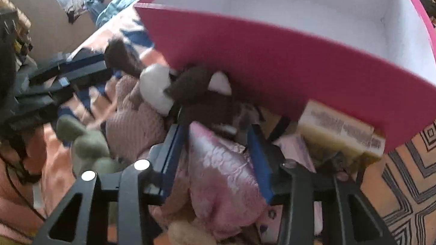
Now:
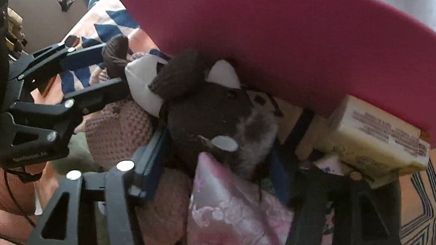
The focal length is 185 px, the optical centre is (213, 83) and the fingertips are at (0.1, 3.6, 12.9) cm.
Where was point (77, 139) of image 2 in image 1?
[92, 133]
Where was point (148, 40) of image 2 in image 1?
[161, 58]
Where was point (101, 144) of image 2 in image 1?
[120, 131]
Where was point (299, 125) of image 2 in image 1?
[278, 127]
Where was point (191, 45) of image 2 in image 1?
[195, 63]
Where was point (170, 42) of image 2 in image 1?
[179, 60]
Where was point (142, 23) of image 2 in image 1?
[157, 45]
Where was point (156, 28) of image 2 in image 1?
[168, 50]
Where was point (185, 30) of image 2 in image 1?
[192, 52]
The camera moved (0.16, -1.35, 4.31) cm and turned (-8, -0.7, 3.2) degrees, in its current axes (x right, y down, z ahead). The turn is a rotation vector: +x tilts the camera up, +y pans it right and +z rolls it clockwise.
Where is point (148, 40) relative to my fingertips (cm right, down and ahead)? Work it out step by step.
Match in image 1: (161, 58)
Lens distortion: too large to triangulate
Depth ≈ 20.9 cm
Right of the camera ≈ -7.8 cm
Down from the camera ≈ -5.1 cm
Offset = (right, down, depth) − fingertips = (-7.8, -5.1, 20.9) − (0.1, 3.6, 12.9) = (-7.9, -8.7, 8.0) cm
Would the fingertips close on that exact spot? no
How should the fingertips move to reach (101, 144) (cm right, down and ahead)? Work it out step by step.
Match in image 1: (120, 131)
Lens distortion: too large to triangulate
Depth ≈ 11.4 cm
Right of the camera ≈ -8.3 cm
Down from the camera ≈ 4.6 cm
Offset = (right, down, depth) − fingertips = (-8.3, 4.6, 11.4) − (0.1, 3.6, 12.9) = (-8.4, 1.0, -1.5) cm
Would the fingertips close on that exact spot? no
